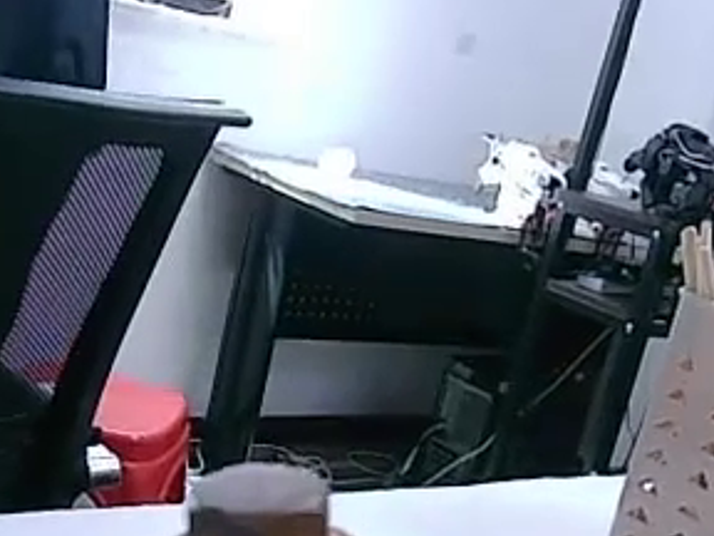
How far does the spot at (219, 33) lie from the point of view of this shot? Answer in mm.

2198 mm from the camera.

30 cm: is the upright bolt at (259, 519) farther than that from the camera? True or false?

False.

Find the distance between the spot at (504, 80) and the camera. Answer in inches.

About 101.8 in from the camera.

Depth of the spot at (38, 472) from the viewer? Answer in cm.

It's roughly 79.0 cm from the lens.

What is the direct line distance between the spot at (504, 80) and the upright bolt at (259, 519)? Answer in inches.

Straight line: 99.8 in.

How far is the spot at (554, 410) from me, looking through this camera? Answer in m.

I'd estimate 2.318 m.

